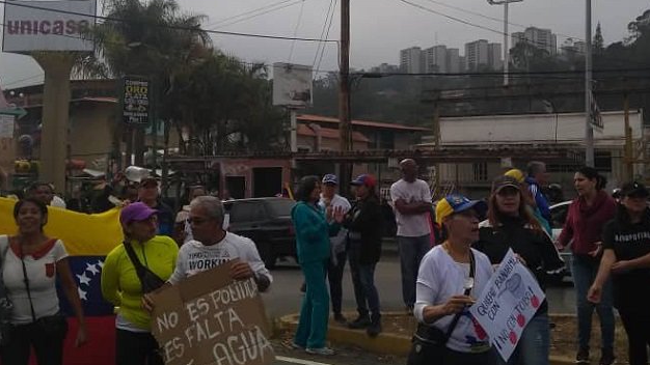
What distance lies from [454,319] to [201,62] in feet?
114

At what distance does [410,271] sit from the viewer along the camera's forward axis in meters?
8.82

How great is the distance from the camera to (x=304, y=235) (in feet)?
25.8

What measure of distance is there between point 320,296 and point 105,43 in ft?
97.5

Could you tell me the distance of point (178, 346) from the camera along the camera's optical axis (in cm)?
448

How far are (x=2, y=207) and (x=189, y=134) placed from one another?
34.3m

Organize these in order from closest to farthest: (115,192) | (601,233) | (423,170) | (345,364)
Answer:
(601,233) → (345,364) → (115,192) → (423,170)

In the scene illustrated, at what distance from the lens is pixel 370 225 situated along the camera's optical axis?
837 cm

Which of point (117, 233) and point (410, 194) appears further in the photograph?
point (410, 194)

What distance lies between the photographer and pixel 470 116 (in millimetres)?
38434

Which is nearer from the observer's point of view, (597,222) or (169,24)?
(597,222)

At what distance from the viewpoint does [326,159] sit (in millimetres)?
25393

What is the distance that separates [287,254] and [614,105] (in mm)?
47091

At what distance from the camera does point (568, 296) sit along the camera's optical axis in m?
12.0

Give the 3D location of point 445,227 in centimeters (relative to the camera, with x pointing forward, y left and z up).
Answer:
(389, -61, -23)

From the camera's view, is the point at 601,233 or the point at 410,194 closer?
the point at 601,233

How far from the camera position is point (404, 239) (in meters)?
8.74

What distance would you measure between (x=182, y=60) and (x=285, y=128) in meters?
7.79

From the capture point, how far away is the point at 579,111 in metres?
40.5

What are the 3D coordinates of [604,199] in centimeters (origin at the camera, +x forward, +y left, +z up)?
(670, -243, -15)

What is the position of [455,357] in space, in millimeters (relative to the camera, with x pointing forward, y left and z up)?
(3625, -615, -826)

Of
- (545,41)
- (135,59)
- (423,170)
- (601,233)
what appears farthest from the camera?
(545,41)

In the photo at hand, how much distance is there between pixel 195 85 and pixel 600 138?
62.6 ft
